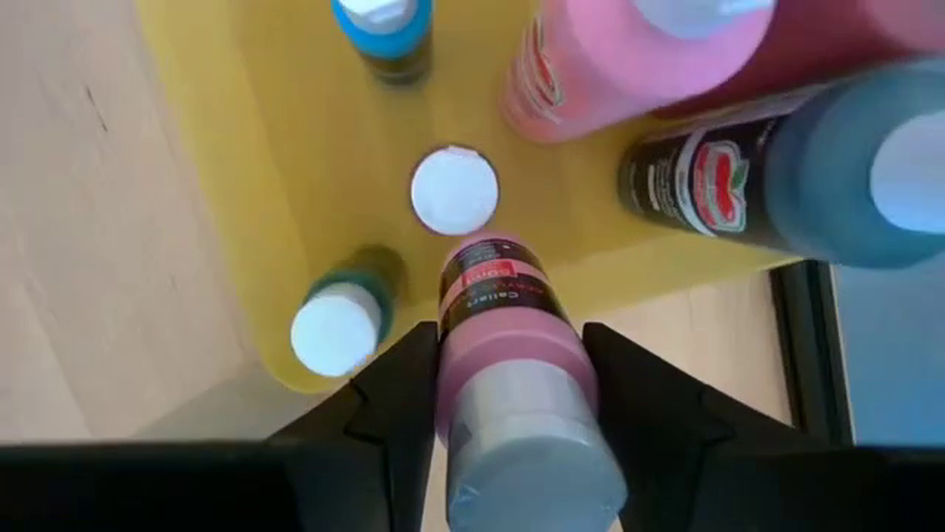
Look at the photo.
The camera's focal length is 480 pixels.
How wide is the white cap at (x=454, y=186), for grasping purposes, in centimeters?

approximately 2.7 cm

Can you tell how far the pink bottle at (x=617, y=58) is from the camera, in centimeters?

approximately 10.8 cm

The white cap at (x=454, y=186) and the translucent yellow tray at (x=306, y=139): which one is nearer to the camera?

the white cap

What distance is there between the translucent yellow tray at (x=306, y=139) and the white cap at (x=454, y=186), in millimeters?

approximately 127 mm

